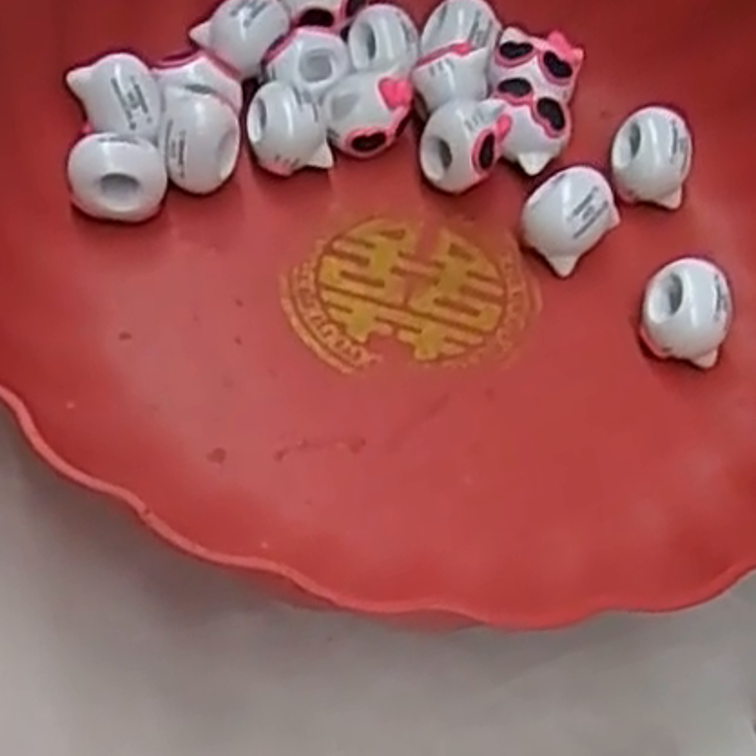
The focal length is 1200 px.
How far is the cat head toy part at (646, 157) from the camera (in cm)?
33.6
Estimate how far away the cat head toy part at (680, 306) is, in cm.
30.9
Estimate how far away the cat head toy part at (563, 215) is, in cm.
32.5
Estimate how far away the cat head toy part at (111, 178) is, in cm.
32.1
